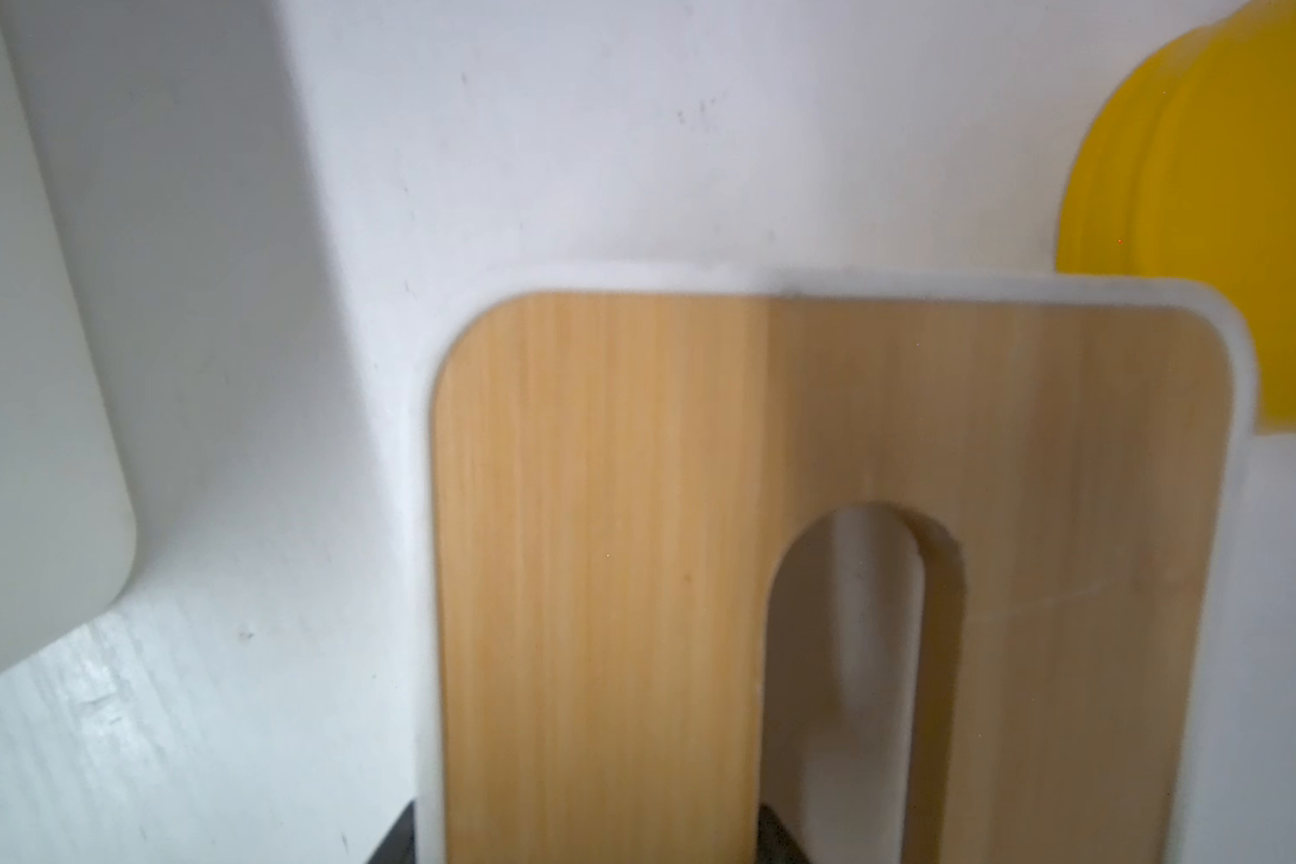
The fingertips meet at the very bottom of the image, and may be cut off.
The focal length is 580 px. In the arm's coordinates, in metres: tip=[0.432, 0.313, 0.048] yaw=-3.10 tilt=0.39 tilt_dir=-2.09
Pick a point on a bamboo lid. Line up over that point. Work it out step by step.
Bamboo lid: pixel (599, 571)
Where the gripper would land: (581, 834)
Gap right in the image ≈ -0.003 m
Gap up in the image ≈ 0.046 m
Image right, in the arm's axes = (cos(yaw), sin(yaw)) = (cos(-3.10), sin(-3.10)) = (-0.999, -0.042)
Image up, in the arm's axes = (-sin(yaw), cos(yaw)) = (0.042, -0.999)
Move = gap right * image right + gap up * image up = -0.003 * (-0.999, -0.042) + 0.046 * (0.042, -0.999) = (0.005, -0.046) m
Goal = tip + move = (0.432, 0.313) + (0.005, -0.046) = (0.437, 0.267) m
Distance to move = sqrt(0.005^2 + (-0.046)^2) = 0.046 m
Already lined up (within 0.02 m)? 0.046 >= 0.02, so no
